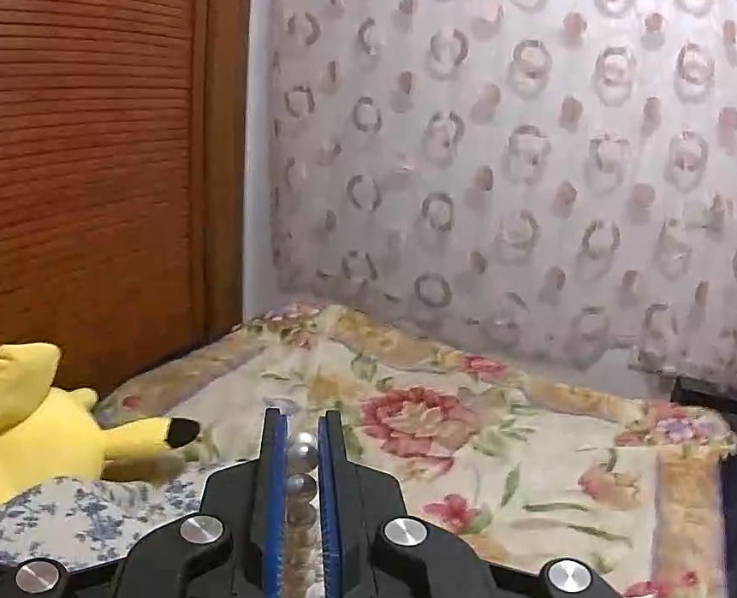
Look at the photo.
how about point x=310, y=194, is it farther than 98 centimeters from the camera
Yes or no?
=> Yes.
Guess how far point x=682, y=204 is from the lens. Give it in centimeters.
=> 166.5 centimeters.
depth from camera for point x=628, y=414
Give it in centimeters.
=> 118.6 centimeters.
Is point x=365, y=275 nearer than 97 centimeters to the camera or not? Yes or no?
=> No.
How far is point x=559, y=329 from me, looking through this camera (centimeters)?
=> 199.8 centimeters.
